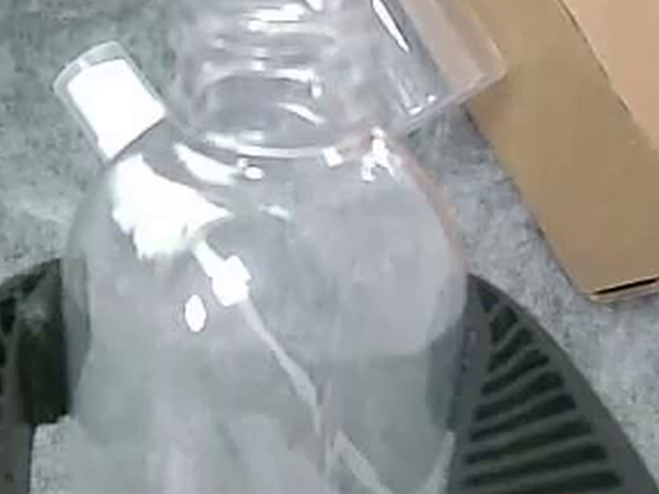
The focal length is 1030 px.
distance camera the point at (209, 325)
Give it in inches. Number only.
Answer: 4.7
distance from camera to the point at (397, 255) (inches)? Number only.
Answer: 4.9
What depth does the camera see the point at (653, 268) at (inches)? Number only.
Answer: 9.1
Distance between the point at (385, 447) and the point at (209, 325) please
Give it in inches. Number only.
Answer: 1.0
What's the distance to the point at (374, 236) from the camera position (inches)? Number only.
Answer: 4.9
